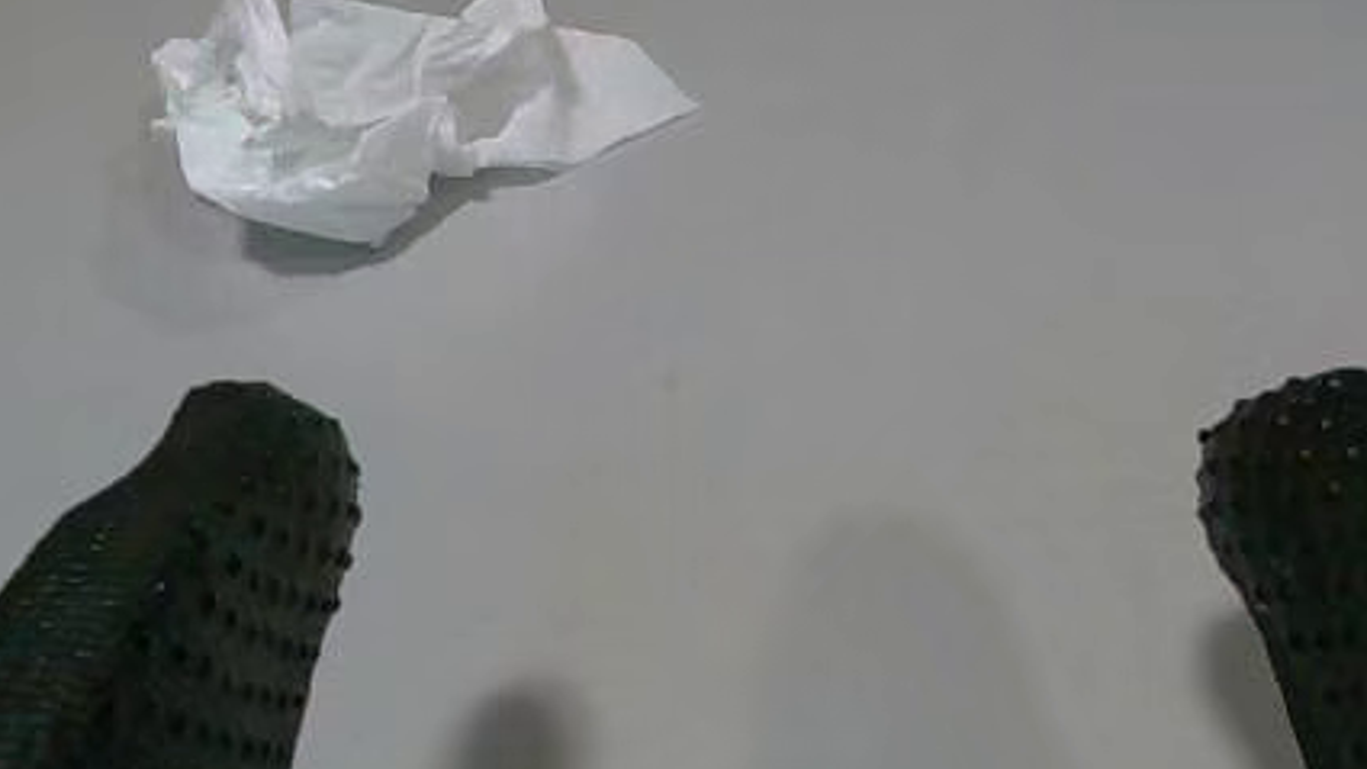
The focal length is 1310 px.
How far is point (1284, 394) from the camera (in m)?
0.10
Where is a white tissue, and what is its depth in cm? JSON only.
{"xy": [323, 120], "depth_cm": 20.4}
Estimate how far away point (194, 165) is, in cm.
19.7
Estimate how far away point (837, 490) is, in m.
0.15
